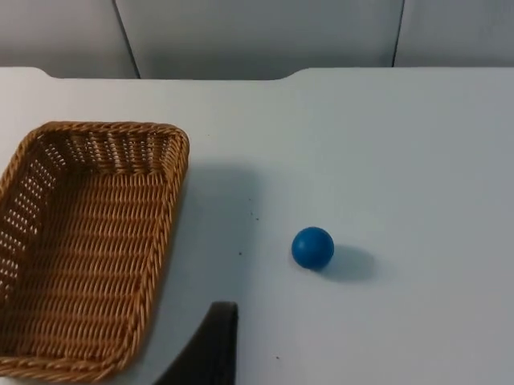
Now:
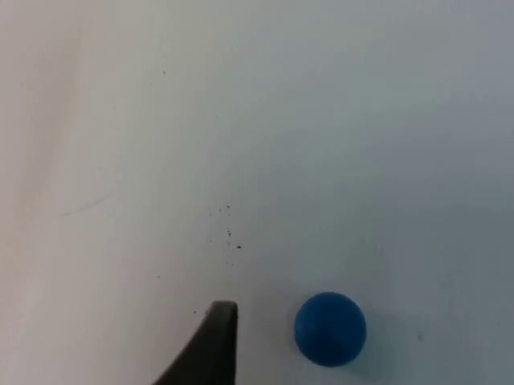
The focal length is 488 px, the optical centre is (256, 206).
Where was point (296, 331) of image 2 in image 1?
[292, 252]
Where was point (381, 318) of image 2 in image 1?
[346, 254]
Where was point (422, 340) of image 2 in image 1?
[372, 264]
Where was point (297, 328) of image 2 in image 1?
[292, 250]
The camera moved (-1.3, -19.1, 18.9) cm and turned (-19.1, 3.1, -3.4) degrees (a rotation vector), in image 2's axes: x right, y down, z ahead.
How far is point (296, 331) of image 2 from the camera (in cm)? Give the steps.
Same point in image 1: (292, 252)
Lens distortion: small
Corrected for the turn = (292, 252) rotated by (19.1, -3.1, 3.4) degrees = (268, 88)
Shift in y = 88 - 331 = -243 px
Pixels from centre = 88 - 206 = -118 px
Depth = (focal length * move down - pixels from centre * move ahead) / shift = (488 * (-19.1) - (-118) * 18.9) / (-243) = (-9320.8 - (-2230.2)) / (-243) = -7090.6 / (-243) = 29.2 cm
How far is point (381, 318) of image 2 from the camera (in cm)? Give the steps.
Same point in image 1: (346, 254)
Lens distortion: small
Corrected for the turn = (346, 254) rotated by (19.1, -3.1, 3.4) degrees = (322, 94)
Shift in y = 94 - 318 = -224 px
Pixels from centre = 94 - 206 = -112 px
Depth = (focal length * move down - pixels from centre * move ahead) / shift = (488 * (-19.1) - (-112) * 18.9) / (-224) = (-9320.8 - (-2116.8)) / (-224) = -7204 / (-224) = 32.2 cm
